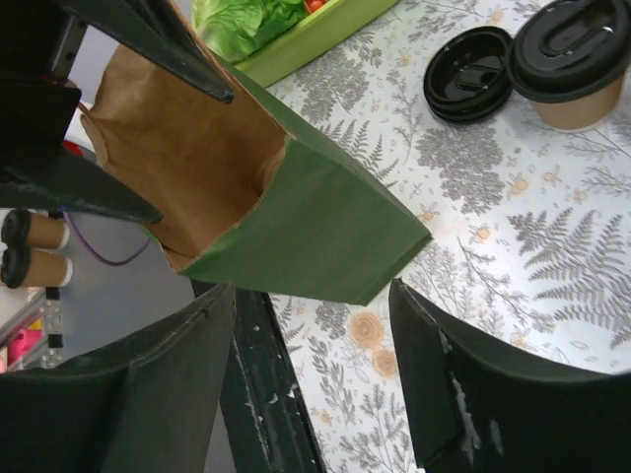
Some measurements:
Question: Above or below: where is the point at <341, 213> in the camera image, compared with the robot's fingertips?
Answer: In the camera image, the point at <341, 213> is above the robot's fingertips.

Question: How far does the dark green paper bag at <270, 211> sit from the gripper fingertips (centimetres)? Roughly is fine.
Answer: 8 centimetres from the fingertips.

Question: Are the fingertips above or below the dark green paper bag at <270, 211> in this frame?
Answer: The fingertips appear below the dark green paper bag at <270, 211> in the frame.

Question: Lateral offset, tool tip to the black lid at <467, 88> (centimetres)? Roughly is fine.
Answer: For the black lid at <467, 88>: 15 centimetres to the right.

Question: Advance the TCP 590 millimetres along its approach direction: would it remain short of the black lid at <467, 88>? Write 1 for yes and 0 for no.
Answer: 0

